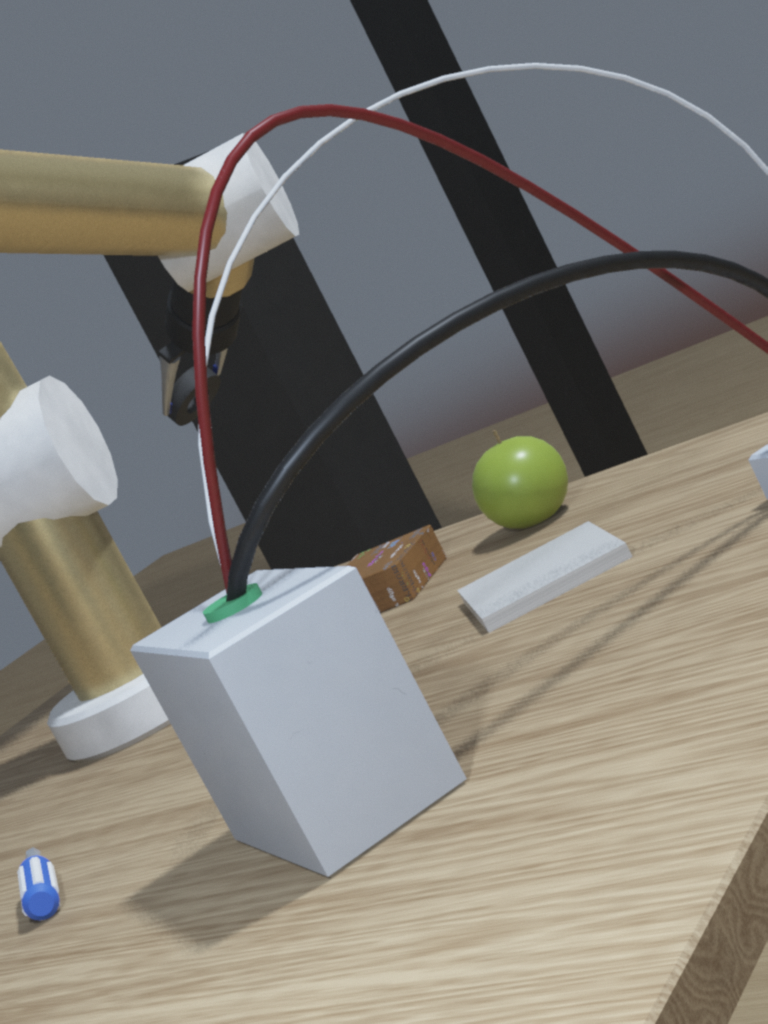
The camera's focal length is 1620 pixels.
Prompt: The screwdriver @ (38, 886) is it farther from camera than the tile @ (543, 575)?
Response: No.

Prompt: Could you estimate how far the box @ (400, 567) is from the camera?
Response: 1101 mm.

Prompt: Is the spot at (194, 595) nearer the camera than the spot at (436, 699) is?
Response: No.

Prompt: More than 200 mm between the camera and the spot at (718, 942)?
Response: Yes.

